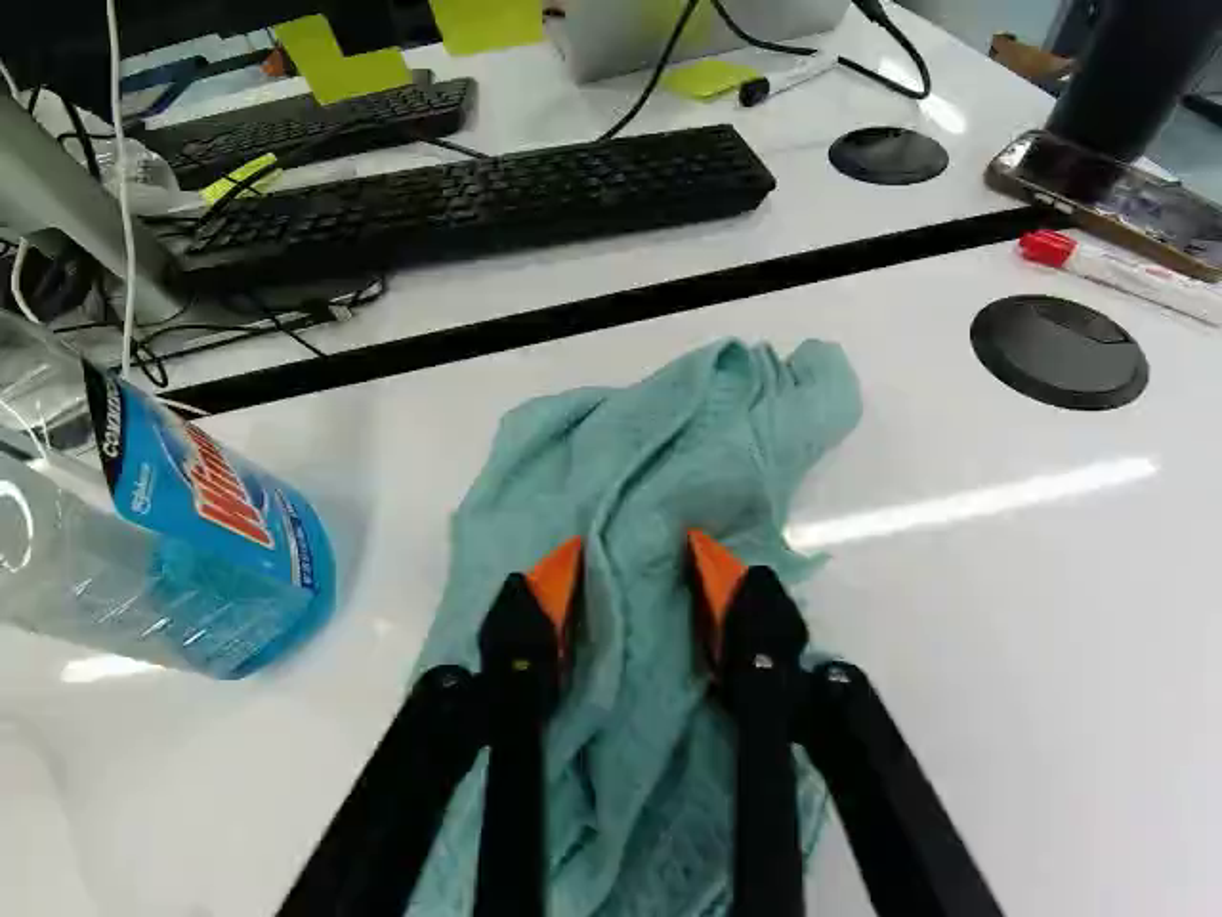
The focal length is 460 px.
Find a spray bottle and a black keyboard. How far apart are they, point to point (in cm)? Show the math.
Spray bottle: pixel (212, 537), depth ≈ 15.9 cm
Black keyboard: pixel (480, 213), depth ≈ 32.6 cm
Gap in the image plane ≈ 21.5 cm
Depth gap = 32.6 − 15.9 = 16.7 cm
Total distance = √(gap in the image plane² + depth gap²) = √(21.5² + 16.7²) = 27.2 cm
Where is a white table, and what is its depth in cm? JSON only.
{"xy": [1012, 669], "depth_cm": 17.6}
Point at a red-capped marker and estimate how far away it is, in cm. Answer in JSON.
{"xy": [1127, 277], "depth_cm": 26.5}
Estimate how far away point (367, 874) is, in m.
0.08
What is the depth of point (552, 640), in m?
0.13
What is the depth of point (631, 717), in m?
0.15
